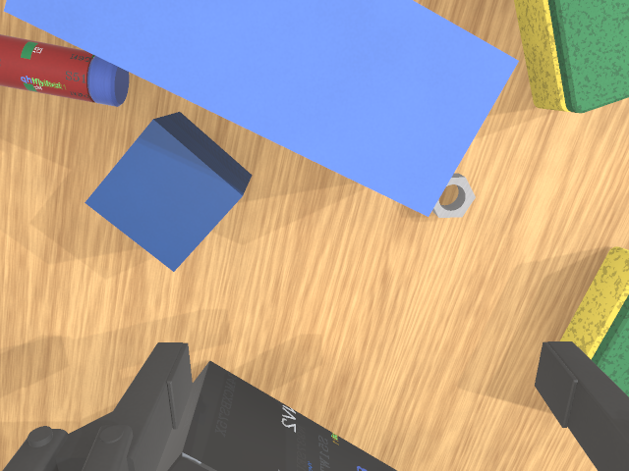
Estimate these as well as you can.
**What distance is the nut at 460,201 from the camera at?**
Around 0.192 meters.

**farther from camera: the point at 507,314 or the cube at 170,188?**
The point at 507,314.

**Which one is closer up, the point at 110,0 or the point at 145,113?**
The point at 110,0.

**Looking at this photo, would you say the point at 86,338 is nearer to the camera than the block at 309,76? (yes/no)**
No.

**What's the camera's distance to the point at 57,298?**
Around 0.203 meters.

